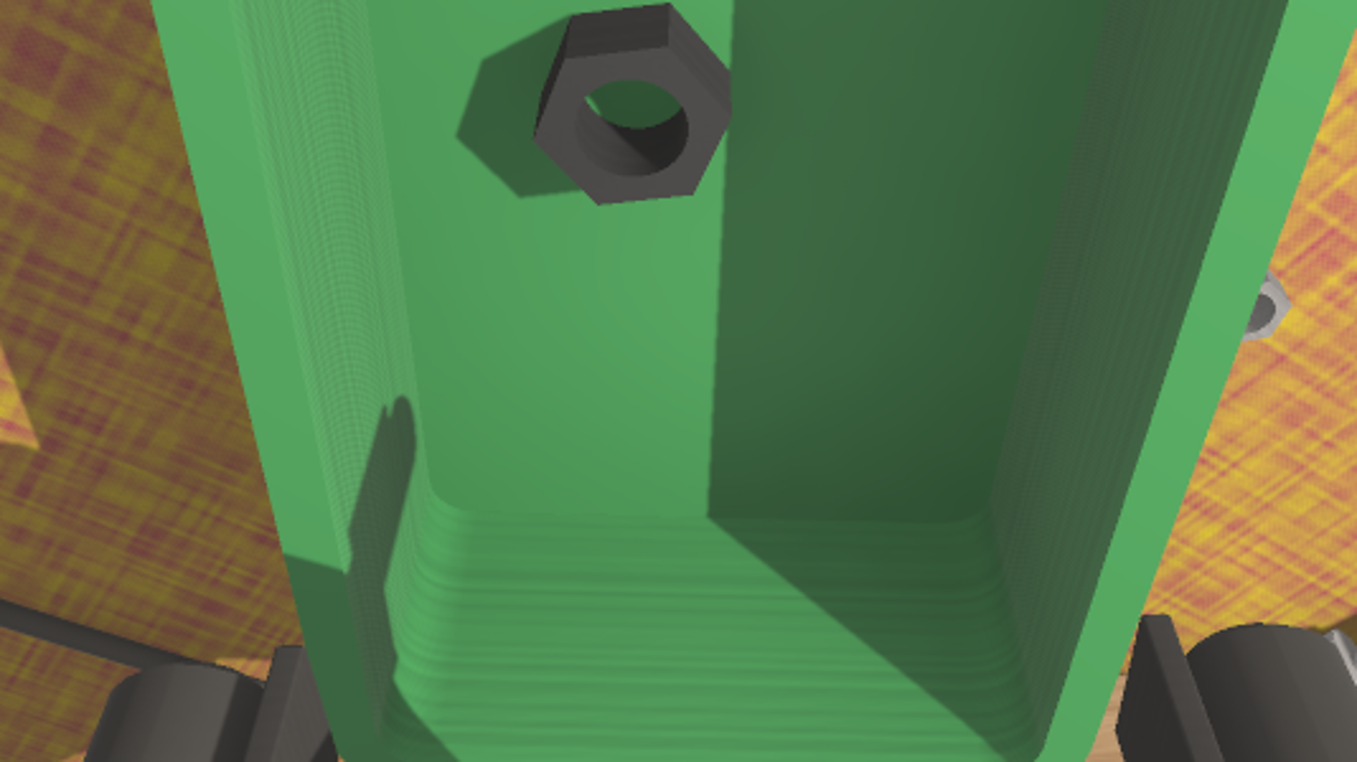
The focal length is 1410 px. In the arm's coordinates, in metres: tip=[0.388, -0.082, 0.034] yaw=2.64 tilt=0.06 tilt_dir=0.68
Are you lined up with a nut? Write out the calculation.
Nut: at (634, 151)
Spot straight below the gripper: (719, 134)
Error right in the picture ≈ -0.011 m
Error up in the picture ≈ -0.005 m
Picture right, in the arm's axes = (cos(yaw), sin(yaw)) = (cos(2.64), sin(2.64)) = (-0.877, 0.481)
Picture up, in the arm's axes = (-sin(yaw), cos(yaw)) = (-0.481, -0.877)
Move = error right * picture right + error up * picture up = -0.011 * (-0.877, 0.481) + (-0.005) * (-0.481, -0.877) = (0.012, -0.001) m
Target = tip + move = (0.388, -0.082) + (0.012, -0.001) = (0.400, -0.083) m
Distance to move = sqrt(0.012^2 + (-0.001)^2) = 0.012 m
Lined up (within 0.02 m)? 0.012 < 0.02, so yes
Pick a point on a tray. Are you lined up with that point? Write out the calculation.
Tray: at (880, 245)
Spot straight below the gripper: (719, 134)
Error right in the picture ≈ 0.020 m
Error up in the picture ≈ -0.023 m
Picture right, in the arm's axes = (cos(yaw), sin(yaw)) = (cos(2.64), sin(2.64)) = (-0.877, 0.481)
Picture up, in the arm's axes = (-sin(yaw), cos(yaw)) = (-0.481, -0.877)
Move = error right * picture right + error up * picture up = 0.020 * (-0.877, 0.481) + (-0.023) * (-0.481, -0.877) = (-0.006, 0.030) m
Target = tip + move = (0.388, -0.082) + (-0.006, 0.030) = (0.382, -0.052) m
Distance to move = sqrt((-0.006)^2 + 0.030^2) = 0.031 m
Lined up (within 0.02 m)? 0.031 >= 0.02, so no
